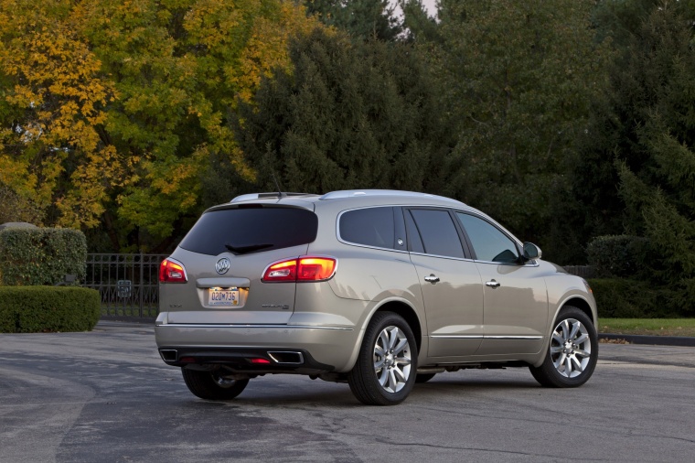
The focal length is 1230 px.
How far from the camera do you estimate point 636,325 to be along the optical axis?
80.1 feet

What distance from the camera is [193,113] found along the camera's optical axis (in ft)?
129

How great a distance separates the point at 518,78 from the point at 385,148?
42.2 ft

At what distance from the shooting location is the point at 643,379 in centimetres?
1358

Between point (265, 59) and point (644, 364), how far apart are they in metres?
24.2

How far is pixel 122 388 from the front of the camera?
1245 cm

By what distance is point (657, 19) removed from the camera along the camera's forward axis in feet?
113

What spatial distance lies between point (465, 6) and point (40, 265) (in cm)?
2585

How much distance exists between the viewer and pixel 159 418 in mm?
9867

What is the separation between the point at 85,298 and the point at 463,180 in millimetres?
13621

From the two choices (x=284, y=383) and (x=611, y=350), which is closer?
(x=284, y=383)

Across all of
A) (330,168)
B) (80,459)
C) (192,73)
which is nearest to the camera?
(80,459)

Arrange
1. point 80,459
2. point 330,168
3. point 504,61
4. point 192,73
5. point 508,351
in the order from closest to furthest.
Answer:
point 80,459 < point 508,351 < point 330,168 < point 192,73 < point 504,61

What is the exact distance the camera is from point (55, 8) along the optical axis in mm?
38344

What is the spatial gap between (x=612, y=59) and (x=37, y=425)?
3313cm

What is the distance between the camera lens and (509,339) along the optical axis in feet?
39.1

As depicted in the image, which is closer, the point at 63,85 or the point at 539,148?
the point at 63,85

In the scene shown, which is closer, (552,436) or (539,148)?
(552,436)

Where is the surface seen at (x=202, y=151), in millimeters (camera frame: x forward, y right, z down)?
(38469, -4519, -2495)

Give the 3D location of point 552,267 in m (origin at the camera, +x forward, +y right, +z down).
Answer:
(12.76, 2.12, 0.37)

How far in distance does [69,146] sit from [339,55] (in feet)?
34.0

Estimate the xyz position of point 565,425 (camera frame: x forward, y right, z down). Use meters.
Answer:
(9.50, 1.68, 1.50)

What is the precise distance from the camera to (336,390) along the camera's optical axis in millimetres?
12344
